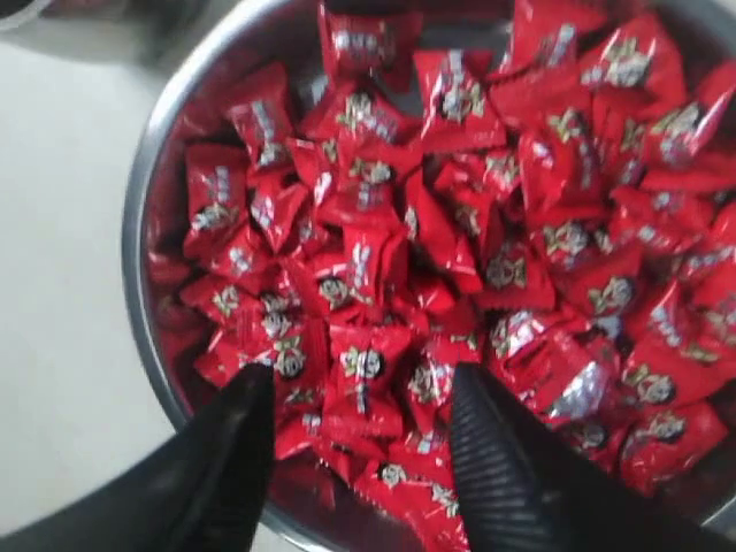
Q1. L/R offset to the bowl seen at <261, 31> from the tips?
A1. 3.3 centimeters left to line up with the bowl seen at <261, 31>.

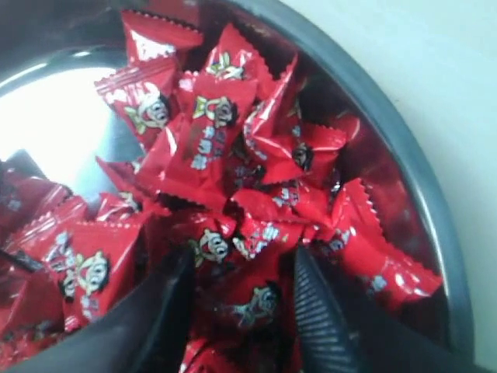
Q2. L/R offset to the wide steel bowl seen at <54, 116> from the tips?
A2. 7.7 centimeters left to line up with the wide steel bowl seen at <54, 116>.

